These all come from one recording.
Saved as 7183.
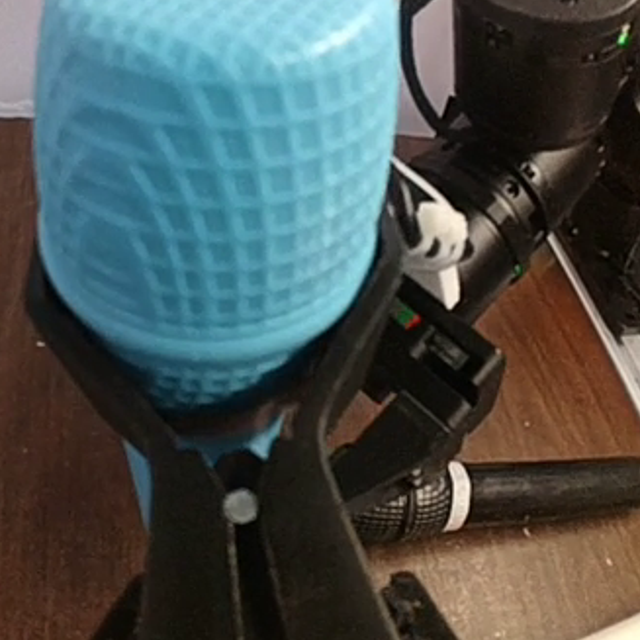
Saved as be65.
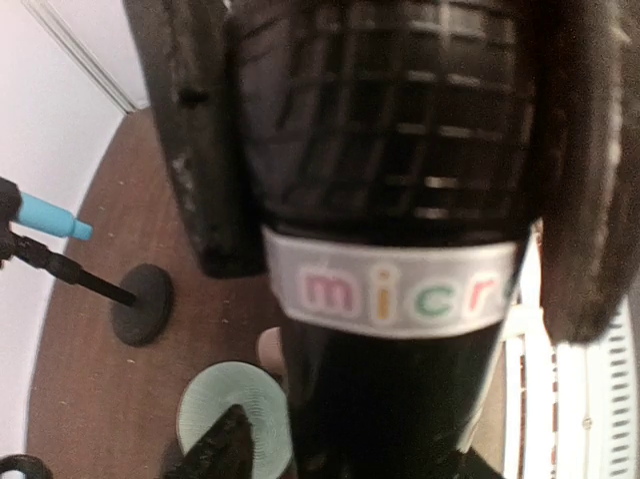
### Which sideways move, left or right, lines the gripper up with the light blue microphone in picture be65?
left

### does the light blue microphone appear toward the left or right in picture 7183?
left

